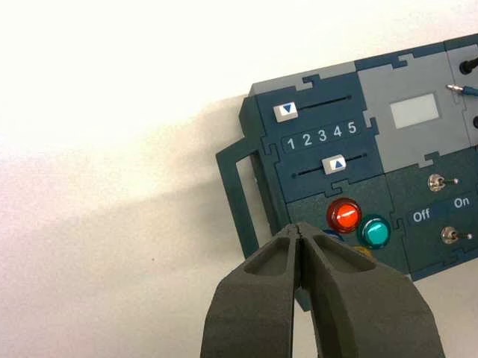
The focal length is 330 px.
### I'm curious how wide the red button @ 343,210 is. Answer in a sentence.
The real-world width of the red button @ 343,210 is close to 3 cm.

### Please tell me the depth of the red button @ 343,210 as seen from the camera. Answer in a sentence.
The distance between the camera and the red button @ 343,210 comes out to 29 cm.

